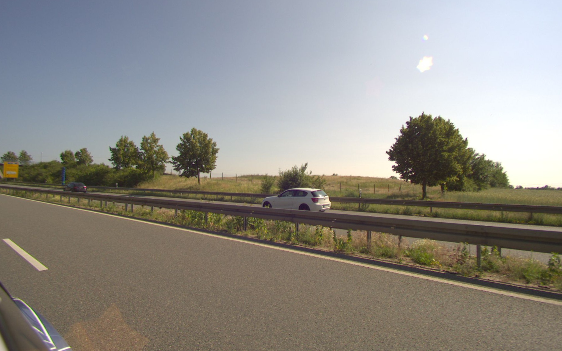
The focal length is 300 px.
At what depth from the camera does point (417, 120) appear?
28159 mm

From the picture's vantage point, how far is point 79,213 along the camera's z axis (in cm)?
1362

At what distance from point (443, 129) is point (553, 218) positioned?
14.0 m

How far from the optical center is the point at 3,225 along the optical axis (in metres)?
10.0

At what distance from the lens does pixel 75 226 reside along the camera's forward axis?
31.9 feet

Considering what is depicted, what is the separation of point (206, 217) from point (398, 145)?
20.4 meters

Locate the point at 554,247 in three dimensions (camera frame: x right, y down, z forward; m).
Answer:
(3.92, 1.01, 4.33)

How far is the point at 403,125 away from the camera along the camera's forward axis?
28.0 m

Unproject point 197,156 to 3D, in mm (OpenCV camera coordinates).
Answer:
(-10135, -2244, 36032)

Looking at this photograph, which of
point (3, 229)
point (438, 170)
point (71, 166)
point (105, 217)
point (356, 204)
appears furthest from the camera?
point (71, 166)

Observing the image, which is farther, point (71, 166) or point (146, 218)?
point (71, 166)

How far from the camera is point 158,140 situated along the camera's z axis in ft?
156

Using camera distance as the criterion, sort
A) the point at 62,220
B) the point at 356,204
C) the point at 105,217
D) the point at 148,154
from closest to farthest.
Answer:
the point at 62,220, the point at 105,217, the point at 356,204, the point at 148,154

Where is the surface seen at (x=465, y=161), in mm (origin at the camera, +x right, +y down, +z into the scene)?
(19998, -1461, 32625)

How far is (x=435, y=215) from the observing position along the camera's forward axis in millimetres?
15062

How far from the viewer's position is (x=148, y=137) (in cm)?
4861

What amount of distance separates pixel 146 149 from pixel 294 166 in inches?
1129

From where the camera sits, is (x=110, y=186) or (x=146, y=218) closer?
(x=146, y=218)

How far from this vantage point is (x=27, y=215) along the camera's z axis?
12693 millimetres

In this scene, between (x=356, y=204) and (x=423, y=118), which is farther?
(x=423, y=118)

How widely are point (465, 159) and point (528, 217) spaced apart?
71.5ft

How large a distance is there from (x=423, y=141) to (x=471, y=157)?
9.36 m

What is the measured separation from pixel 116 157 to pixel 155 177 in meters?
14.4
